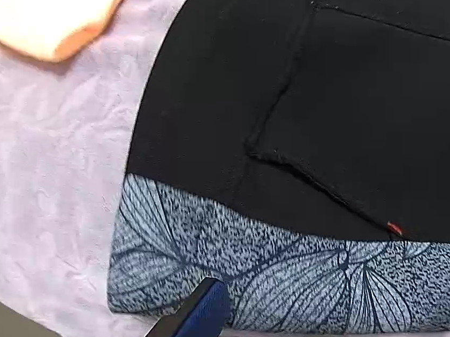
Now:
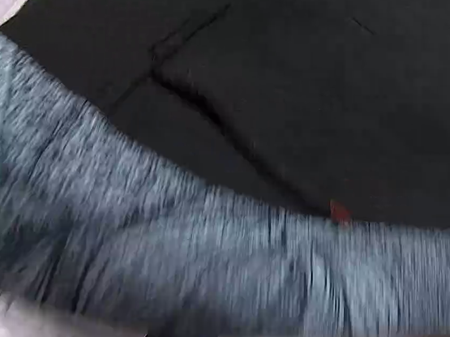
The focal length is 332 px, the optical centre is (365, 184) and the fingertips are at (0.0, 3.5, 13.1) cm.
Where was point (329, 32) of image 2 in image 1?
[388, 55]
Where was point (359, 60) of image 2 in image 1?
[415, 69]
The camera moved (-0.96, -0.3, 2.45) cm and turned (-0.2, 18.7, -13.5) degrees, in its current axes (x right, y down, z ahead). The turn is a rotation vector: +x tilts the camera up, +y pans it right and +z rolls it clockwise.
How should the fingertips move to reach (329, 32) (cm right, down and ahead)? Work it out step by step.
Match in image 1: (388, 55)
Lens distortion: too large to triangulate
Estimated depth ≈ 17.0 cm
Right of the camera ≈ -2.0 cm
Down from the camera ≈ -8.5 cm
Offset = (right, down, depth) - fingertips = (-2.0, -8.5, 17.0) - (0.0, 3.5, 13.1) = (-2.0, -12.0, 3.9) cm
Between the fingers? no
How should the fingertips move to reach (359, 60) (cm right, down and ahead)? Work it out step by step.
Match in image 1: (415, 69)
Lens distortion: too large to triangulate
Estimated depth ≈ 17.9 cm
Right of the camera ≈ -0.3 cm
Down from the camera ≈ -7.1 cm
Offset = (right, down, depth) - fingertips = (-0.3, -7.1, 17.9) - (0.0, 3.5, 13.1) = (-0.3, -10.6, 4.8) cm
Between the fingers? no
